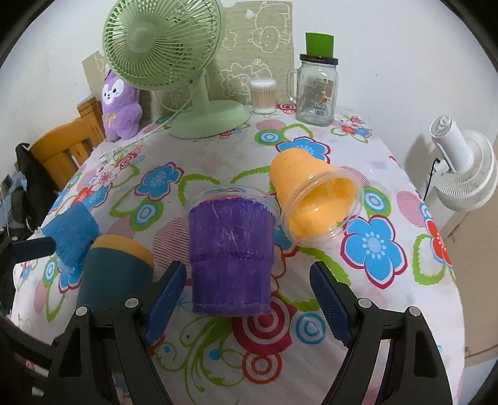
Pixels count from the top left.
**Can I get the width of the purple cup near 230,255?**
Around 5 centimetres.

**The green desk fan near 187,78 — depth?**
Around 24 centimetres.

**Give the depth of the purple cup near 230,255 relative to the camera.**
Around 11 centimetres.

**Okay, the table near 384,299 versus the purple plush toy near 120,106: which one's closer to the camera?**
The table.

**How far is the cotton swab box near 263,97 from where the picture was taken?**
Around 35 centimetres.

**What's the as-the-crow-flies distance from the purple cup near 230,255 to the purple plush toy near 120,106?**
Around 46 centimetres.

